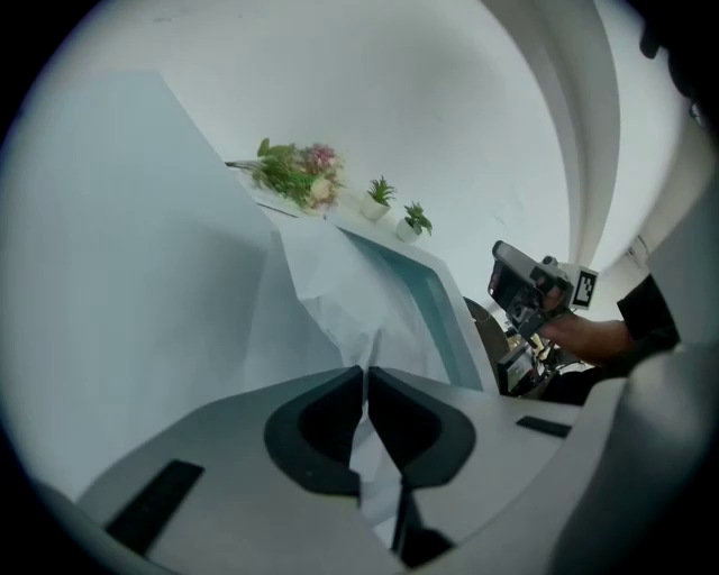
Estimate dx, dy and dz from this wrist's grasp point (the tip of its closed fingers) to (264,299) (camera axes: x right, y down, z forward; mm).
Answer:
(-112, -40, 58)

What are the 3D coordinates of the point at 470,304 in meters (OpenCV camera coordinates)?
(0.575, 0.097, 0.801)

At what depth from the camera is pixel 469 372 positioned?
0.178 meters

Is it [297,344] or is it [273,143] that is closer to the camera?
[297,344]

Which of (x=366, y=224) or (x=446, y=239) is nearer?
(x=366, y=224)

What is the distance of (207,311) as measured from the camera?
0.116 meters

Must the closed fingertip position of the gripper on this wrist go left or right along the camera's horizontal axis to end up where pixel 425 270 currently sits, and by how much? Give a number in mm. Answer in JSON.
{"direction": "right", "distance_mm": 92}

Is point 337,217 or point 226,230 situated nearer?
point 226,230

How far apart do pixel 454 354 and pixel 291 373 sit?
0.631 feet

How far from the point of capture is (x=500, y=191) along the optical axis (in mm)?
424

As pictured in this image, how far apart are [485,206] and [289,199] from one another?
1.985 ft

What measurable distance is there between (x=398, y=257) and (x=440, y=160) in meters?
0.325

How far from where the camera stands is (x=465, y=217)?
50.8 centimetres

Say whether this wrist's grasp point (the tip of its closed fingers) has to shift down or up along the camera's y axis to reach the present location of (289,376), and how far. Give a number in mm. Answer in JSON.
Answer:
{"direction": "down", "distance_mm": 30}

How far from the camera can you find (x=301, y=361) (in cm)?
15.3

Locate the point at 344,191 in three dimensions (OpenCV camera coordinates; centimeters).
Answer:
(-3.9, -22.2, 36.3)

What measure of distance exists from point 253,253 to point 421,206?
0.454 m

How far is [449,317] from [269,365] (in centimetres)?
22.3

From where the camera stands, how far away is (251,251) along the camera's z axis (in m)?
0.173

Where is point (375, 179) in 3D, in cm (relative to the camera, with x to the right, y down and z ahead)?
(3.6, -26.0, 36.8)

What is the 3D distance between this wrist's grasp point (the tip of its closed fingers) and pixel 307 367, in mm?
78

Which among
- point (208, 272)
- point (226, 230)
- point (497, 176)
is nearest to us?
point (208, 272)

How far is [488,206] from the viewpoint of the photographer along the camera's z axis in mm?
473

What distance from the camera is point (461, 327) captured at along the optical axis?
0.206 meters

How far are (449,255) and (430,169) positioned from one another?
40.8 centimetres

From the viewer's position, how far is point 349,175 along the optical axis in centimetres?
35.1

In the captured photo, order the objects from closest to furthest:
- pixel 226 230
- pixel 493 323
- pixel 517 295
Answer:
pixel 226 230, pixel 517 295, pixel 493 323
